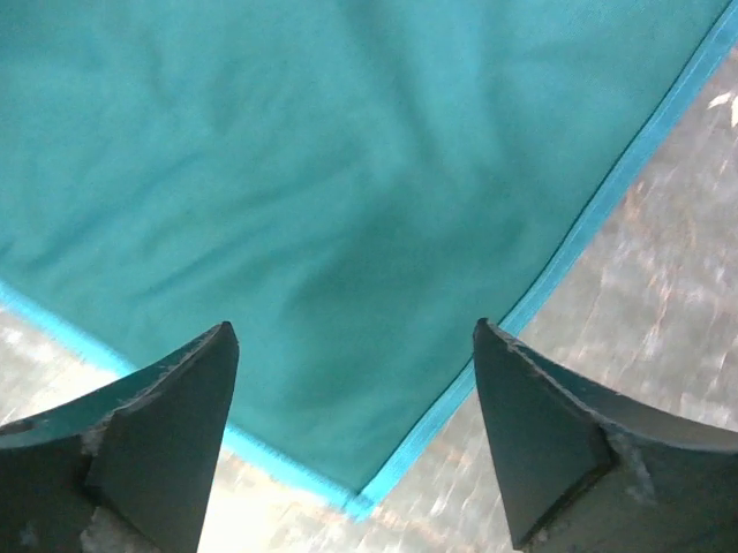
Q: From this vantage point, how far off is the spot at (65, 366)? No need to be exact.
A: 20 centimetres.
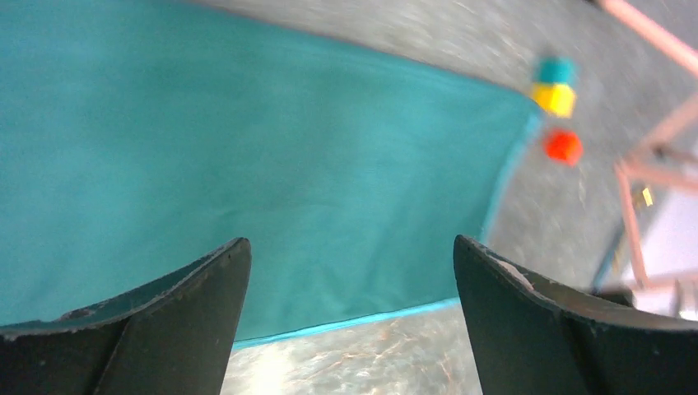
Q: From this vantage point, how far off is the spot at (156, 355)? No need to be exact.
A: 8 centimetres.
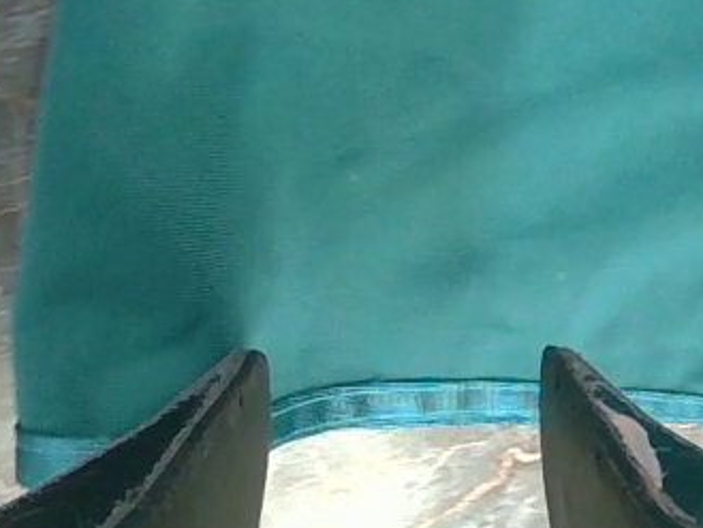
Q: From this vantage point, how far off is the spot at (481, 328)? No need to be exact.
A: 21 centimetres.
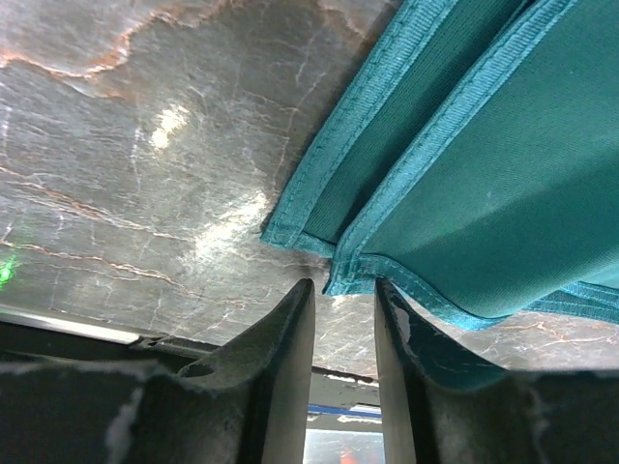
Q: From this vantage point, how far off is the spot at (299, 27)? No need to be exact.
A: 7 centimetres.
